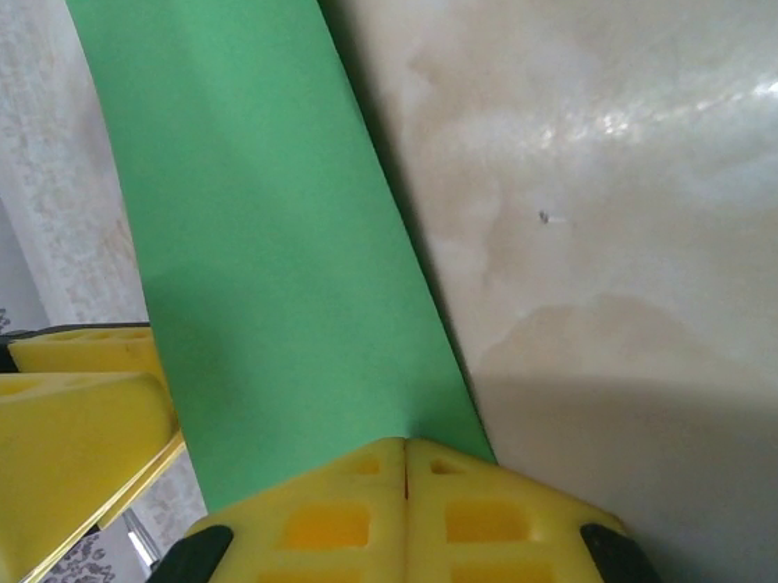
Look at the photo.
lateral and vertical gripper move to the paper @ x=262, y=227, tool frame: Left by 2.5 cm; up by 3.5 cm.
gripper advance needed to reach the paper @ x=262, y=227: 2.2 cm.
